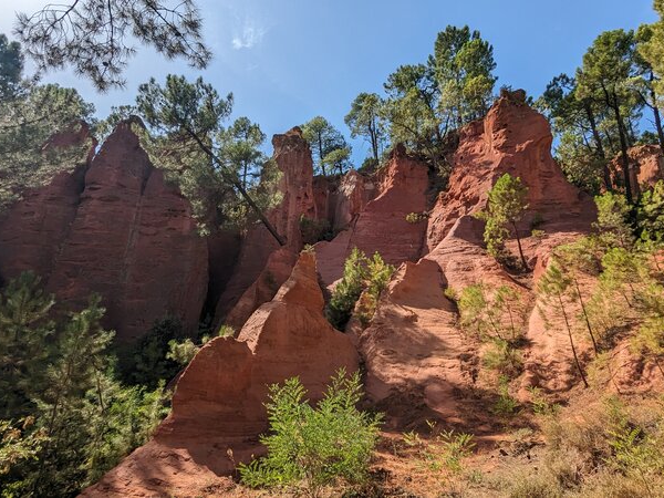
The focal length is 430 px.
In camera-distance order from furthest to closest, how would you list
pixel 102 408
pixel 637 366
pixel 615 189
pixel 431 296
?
pixel 615 189, pixel 431 296, pixel 102 408, pixel 637 366

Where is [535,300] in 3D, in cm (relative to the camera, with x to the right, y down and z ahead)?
(681, 172, 1391)

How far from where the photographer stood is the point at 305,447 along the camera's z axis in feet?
21.7

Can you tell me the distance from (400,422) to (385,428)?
0.40 meters

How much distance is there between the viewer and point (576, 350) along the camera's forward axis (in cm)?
1064

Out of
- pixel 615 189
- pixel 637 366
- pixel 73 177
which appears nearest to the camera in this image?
pixel 637 366

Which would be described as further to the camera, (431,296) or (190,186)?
(190,186)

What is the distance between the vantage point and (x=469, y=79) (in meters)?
26.9

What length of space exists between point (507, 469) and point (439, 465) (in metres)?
1.12

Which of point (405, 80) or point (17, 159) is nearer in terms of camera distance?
point (17, 159)

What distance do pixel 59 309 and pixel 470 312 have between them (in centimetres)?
1987

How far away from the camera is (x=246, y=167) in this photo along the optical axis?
24.9 m

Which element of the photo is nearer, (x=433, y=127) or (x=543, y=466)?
(x=543, y=466)

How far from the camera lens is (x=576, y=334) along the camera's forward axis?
10952 mm

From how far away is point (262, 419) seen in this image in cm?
1035

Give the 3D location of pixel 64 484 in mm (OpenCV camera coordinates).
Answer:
(-5215, 4610, 8721)

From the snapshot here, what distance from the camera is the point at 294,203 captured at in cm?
2900

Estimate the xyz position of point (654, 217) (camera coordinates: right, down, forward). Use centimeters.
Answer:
(1385, -136, 1753)

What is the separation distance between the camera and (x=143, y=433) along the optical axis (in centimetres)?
1032

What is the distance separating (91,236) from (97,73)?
65.4 ft

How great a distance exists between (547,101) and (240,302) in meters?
25.5

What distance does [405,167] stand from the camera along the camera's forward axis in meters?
25.8

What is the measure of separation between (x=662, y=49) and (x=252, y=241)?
21389mm
